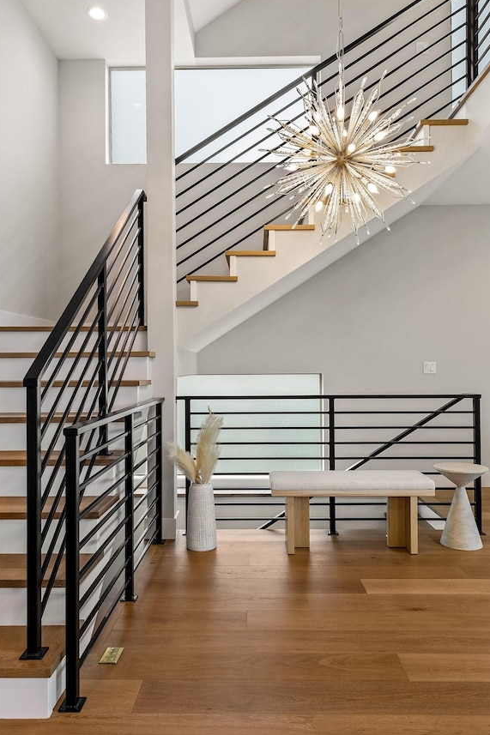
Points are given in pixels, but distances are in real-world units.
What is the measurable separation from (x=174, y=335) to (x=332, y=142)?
1.53 m

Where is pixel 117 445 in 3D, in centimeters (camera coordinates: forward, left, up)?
(294, 70, -43)

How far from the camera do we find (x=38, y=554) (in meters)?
1.60

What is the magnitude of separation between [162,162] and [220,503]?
9.91 feet

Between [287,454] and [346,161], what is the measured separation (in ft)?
10.1

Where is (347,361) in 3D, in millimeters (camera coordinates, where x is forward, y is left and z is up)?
(4940, -945, 57)

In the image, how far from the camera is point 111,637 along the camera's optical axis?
2103mm

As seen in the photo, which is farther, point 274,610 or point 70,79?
point 70,79

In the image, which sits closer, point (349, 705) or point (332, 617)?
point (349, 705)

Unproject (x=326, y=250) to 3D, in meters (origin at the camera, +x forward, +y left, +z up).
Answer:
(3.82, -0.58, 0.83)

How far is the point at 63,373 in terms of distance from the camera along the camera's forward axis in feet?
9.98

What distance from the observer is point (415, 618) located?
88.7 inches

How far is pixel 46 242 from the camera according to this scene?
4461 mm

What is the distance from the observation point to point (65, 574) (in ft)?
5.74

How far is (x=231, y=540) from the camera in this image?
328 cm

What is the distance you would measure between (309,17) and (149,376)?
374 centimetres

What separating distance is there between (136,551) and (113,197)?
10.5 feet

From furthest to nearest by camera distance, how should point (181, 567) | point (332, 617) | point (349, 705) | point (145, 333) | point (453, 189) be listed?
point (453, 189) → point (145, 333) → point (181, 567) → point (332, 617) → point (349, 705)

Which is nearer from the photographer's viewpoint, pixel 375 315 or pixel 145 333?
pixel 145 333

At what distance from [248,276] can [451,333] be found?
2288mm

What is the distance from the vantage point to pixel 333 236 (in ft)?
12.1

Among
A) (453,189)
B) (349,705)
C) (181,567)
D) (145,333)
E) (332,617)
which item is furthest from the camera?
(453,189)

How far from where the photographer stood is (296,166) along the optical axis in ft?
8.89
